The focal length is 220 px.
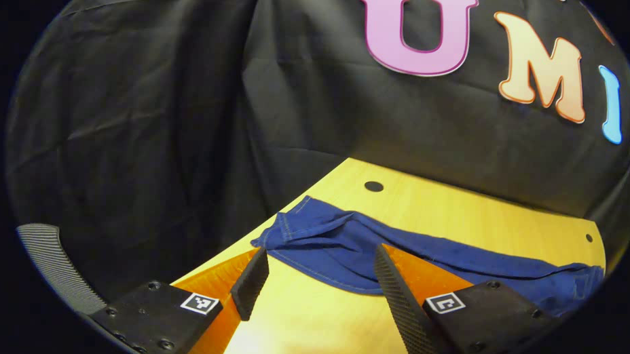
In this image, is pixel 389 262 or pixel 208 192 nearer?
pixel 389 262

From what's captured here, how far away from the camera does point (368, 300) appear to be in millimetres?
264

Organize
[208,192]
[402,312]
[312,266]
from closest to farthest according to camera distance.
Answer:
[402,312] < [312,266] < [208,192]

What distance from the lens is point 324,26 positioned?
1.627 feet

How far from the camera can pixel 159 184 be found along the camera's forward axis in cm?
50.8

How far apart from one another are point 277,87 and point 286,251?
593 mm

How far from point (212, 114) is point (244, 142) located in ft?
0.619

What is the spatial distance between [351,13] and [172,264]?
1.067m

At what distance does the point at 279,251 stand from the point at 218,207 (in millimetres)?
483

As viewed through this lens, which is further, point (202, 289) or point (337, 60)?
point (337, 60)

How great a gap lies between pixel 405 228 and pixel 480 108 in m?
0.384

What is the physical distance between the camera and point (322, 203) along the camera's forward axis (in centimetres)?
48.3

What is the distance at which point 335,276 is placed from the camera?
1.003 feet

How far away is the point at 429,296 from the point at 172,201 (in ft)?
2.263

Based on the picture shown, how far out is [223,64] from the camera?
568 mm

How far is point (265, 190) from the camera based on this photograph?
0.887 m

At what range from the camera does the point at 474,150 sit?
0.462 m

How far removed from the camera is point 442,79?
0.415 metres

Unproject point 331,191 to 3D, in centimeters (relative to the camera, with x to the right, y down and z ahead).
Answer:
(4.2, 4.3, 55.5)

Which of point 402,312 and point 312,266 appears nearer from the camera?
point 402,312

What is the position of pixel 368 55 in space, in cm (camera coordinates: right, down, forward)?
(14.5, -37.0, 48.9)

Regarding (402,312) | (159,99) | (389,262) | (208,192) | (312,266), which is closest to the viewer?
(402,312)

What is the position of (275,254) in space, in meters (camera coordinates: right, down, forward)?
(-0.068, 0.153, 0.349)
